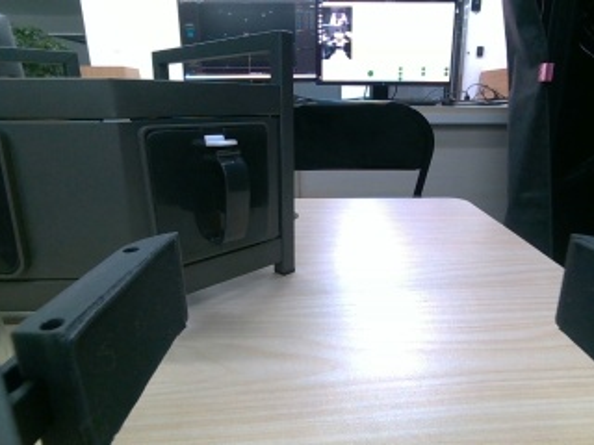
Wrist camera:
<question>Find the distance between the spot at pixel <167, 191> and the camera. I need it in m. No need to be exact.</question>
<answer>The depth is 0.18 m.</answer>
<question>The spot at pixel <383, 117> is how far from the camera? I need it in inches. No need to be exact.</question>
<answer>Roughly 37 in from the viewpoint.</answer>
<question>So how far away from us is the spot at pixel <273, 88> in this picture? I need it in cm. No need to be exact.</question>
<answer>The camera is 22 cm from the spot at pixel <273, 88>.</answer>
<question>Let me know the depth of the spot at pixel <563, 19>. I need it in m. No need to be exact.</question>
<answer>About 1.11 m from the camera.</answer>
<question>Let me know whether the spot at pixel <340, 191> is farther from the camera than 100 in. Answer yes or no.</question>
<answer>No.</answer>
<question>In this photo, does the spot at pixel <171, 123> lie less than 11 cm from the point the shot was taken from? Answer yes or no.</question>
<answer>No.</answer>
